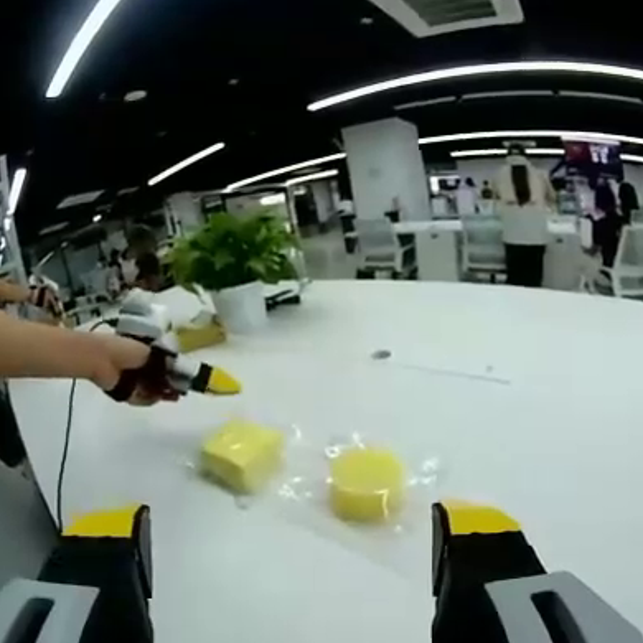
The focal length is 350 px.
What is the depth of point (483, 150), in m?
4.736
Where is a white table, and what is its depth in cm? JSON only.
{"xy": [551, 445], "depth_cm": 32.4}
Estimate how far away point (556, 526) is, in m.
0.228
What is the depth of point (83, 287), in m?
5.099
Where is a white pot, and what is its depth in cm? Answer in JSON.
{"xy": [238, 294], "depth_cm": 88.3}
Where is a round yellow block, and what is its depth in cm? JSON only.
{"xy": [363, 478], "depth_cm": 31.9}
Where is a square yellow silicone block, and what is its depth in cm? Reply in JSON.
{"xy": [243, 452], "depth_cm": 38.9}
